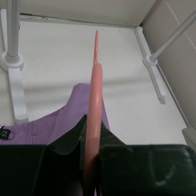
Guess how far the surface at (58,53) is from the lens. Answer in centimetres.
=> ~53.1 centimetres
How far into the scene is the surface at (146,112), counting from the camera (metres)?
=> ~0.568 metres
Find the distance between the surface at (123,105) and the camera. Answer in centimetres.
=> ~54.2 centimetres
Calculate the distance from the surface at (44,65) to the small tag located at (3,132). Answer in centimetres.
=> ~22.3 centimetres
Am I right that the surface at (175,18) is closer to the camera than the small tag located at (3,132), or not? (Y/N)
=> N
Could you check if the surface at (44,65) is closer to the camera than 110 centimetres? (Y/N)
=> Y
